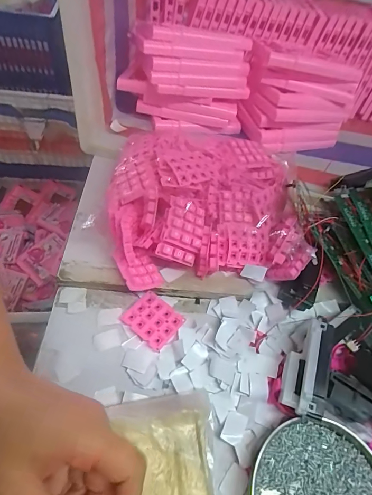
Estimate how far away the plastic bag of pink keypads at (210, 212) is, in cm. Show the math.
Edge pixels: (114, 248), (313, 249)
True span ≈ 26.5 cm
Apparent span = √((313 − 114)² + (249 − 248)²) = 199 px
Focal length ≈ 310 px
Distance from the camera = focal length × true span / apparent span = 310 × 26.5 / 199 = 41.3 cm
